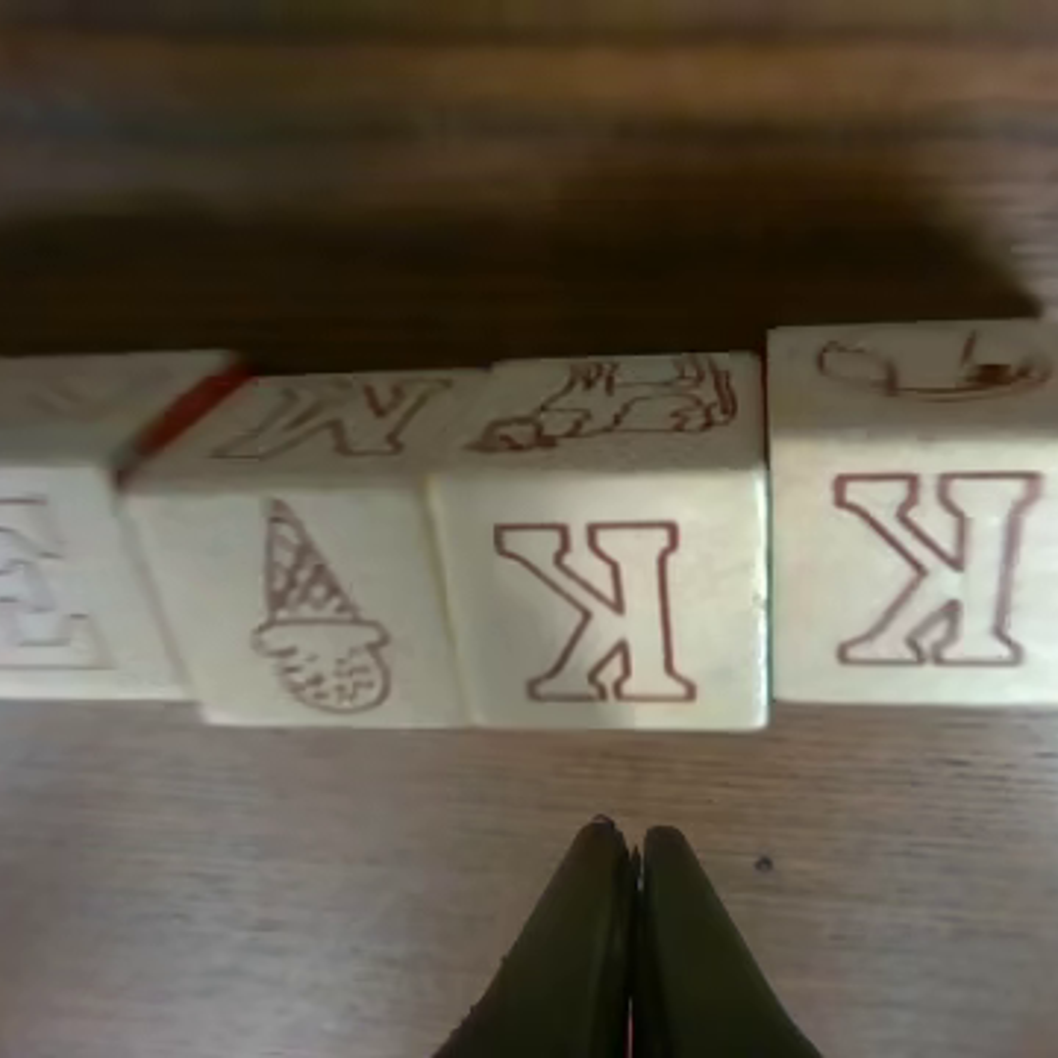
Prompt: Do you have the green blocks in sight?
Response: no

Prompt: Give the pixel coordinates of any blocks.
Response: <492, 559>

